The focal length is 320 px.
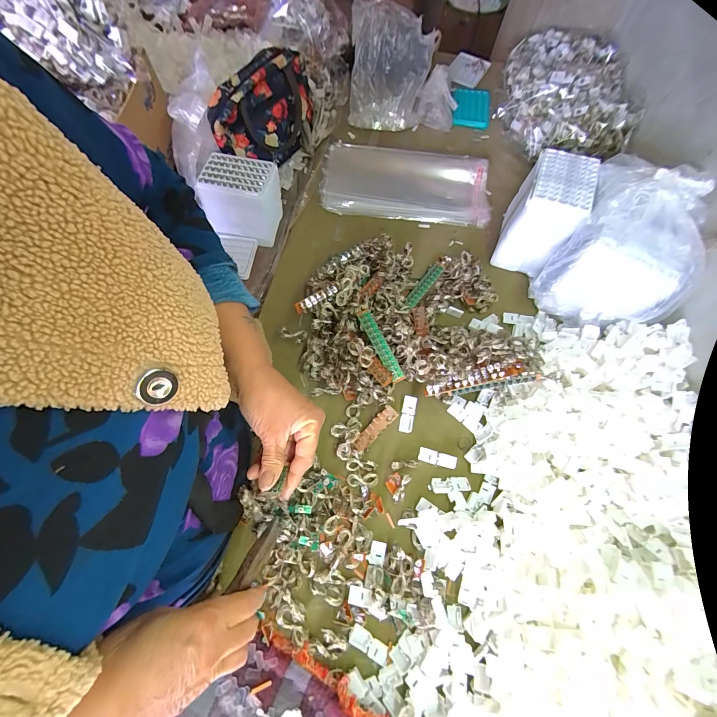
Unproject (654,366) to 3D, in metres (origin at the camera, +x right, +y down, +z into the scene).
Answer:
(0.429, 0.012, 0.467)

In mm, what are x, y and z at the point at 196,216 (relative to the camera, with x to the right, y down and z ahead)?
(-167, -147, 332)

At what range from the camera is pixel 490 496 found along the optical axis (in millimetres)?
467

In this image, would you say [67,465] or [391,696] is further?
[391,696]

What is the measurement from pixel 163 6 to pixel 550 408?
1.507 m

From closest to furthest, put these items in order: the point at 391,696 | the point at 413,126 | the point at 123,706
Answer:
the point at 123,706, the point at 391,696, the point at 413,126

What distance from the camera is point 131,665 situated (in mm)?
213

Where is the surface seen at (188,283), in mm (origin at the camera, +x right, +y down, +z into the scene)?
(-118, -52, 224)

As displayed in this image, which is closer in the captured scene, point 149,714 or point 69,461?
point 69,461

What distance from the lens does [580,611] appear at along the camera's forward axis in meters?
0.361

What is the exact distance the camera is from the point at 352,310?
521mm

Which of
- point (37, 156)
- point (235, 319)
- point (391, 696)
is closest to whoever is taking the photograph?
point (37, 156)

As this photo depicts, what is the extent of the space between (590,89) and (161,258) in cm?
95.8

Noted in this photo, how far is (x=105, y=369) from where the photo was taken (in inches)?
7.33

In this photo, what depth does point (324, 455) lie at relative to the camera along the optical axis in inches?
18.90

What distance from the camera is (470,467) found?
0.479 metres

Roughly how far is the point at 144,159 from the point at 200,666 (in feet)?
1.348

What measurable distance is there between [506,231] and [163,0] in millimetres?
1299

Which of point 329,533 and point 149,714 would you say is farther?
point 329,533

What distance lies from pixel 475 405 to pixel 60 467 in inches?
19.07

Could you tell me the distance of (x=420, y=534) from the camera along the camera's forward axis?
44.0 cm

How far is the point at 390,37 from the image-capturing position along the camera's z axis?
0.646m

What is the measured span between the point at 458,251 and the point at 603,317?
27.1cm
